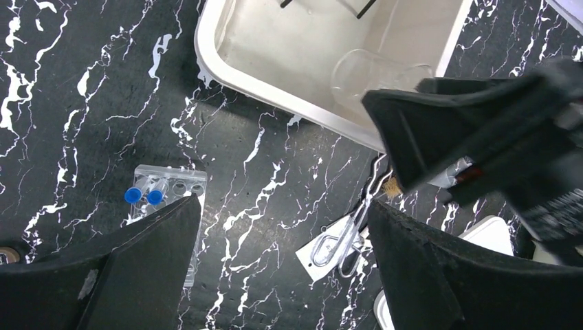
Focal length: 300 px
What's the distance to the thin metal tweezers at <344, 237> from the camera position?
About 43.6 centimetres
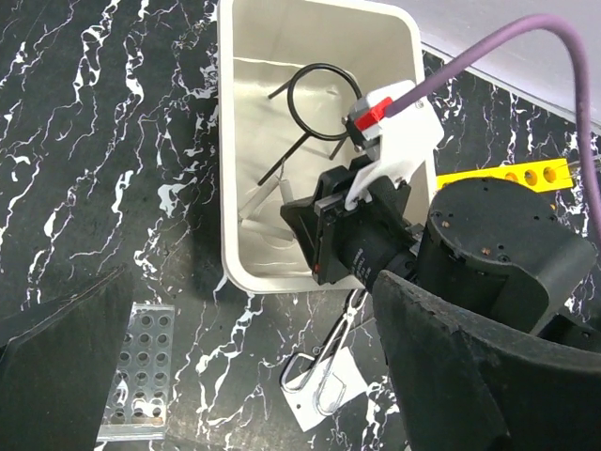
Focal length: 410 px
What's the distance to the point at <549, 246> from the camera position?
About 18.9 centimetres
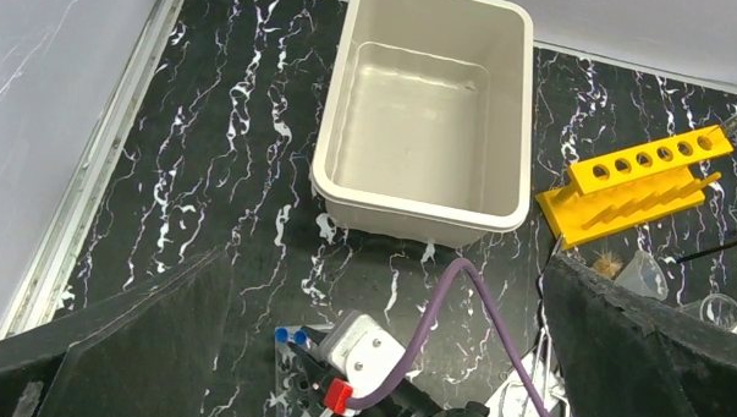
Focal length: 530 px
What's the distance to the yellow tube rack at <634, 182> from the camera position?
About 62.5 centimetres
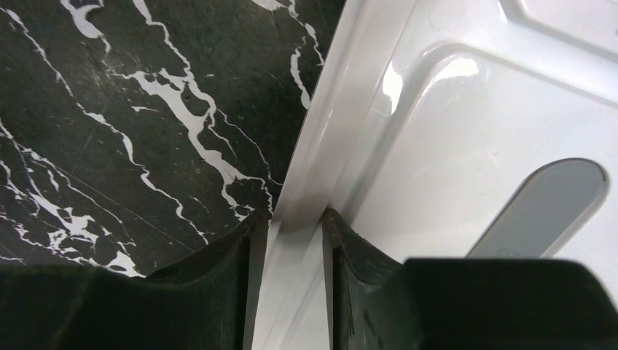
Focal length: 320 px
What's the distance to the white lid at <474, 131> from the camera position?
About 12.2 centimetres
